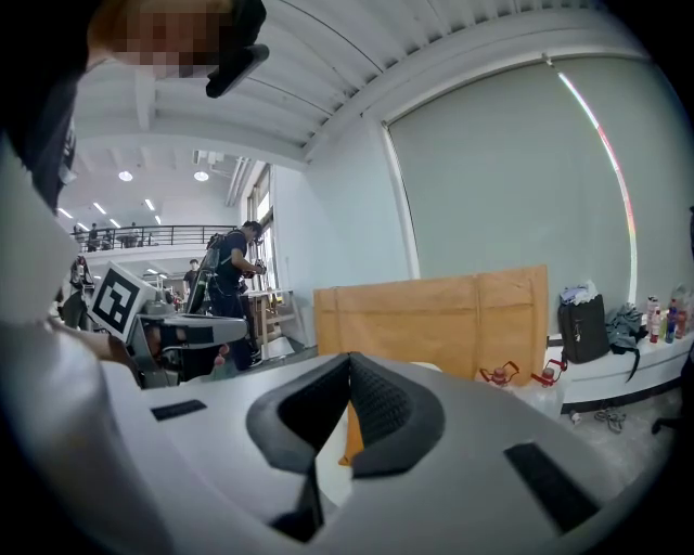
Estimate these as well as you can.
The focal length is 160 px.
From the camera's point of view, how much farther is the spot at pixel x=271, y=229 than the spot at pixel x=413, y=236?
Answer: 8.5 feet
checking depth order, the spot at pixel x=414, y=258 or the spot at pixel x=355, y=270 nearer the camera?
Answer: the spot at pixel x=414, y=258
Camera distance of the spot at pixel x=325, y=269?
Answer: 6.1 feet
How far is the spot at pixel x=221, y=166 from me, looking through this camera?
Answer: 14.5 feet
Estimate the camera's range to the spot at pixel x=272, y=241.
Answer: 12.5 feet
Calculate the distance from the spot at pixel x=325, y=269 to the spot at pixel x=355, y=270.
Answer: 1.5 feet
